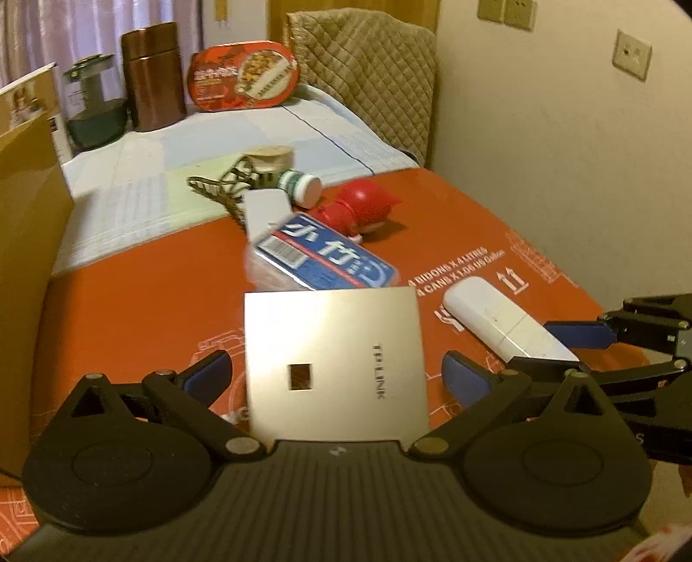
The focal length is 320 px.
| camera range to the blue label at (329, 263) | 19 cm |
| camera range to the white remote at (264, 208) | 26 cm |
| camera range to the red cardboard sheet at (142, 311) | 20 cm |
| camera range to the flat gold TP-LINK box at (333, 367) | 13 cm |
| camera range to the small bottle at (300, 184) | 28 cm |
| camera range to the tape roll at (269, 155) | 29 cm |
